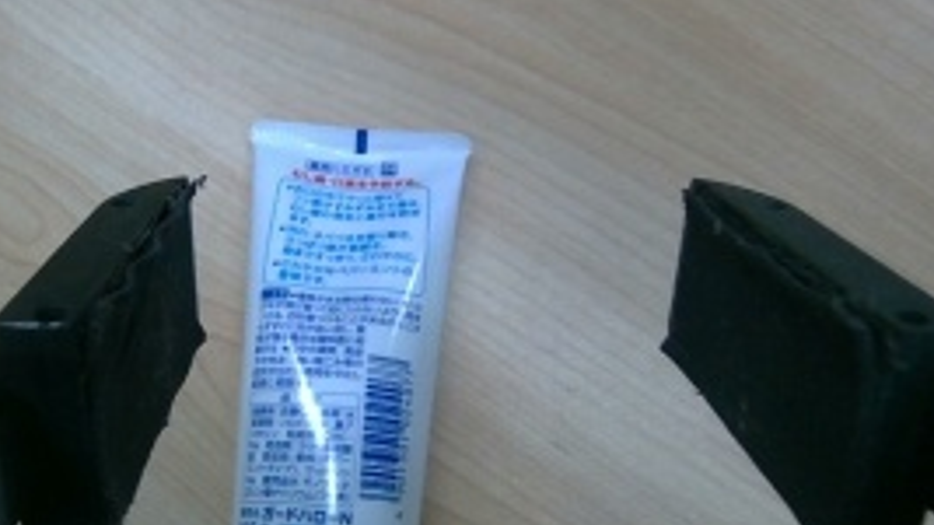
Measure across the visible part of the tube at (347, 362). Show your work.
Physical size ≈ 4.6 cm
Opposite edges: (246, 358), (435, 367)
Size in the image = √((435 − 246)² + (367 − 358)²) = 189 px
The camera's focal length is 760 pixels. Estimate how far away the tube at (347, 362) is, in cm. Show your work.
Depth = focal length × physical size ÷ size in the image = 760 × 4.6 ÷ 189 = 18.5 cm
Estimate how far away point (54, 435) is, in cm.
6.9
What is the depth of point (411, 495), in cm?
17.5
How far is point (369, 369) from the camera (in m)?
0.181
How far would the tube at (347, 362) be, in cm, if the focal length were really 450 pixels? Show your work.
Depth = focal length × physical size ÷ size in the image = 450 × 4.6 ÷ 189 = 11.0 cm
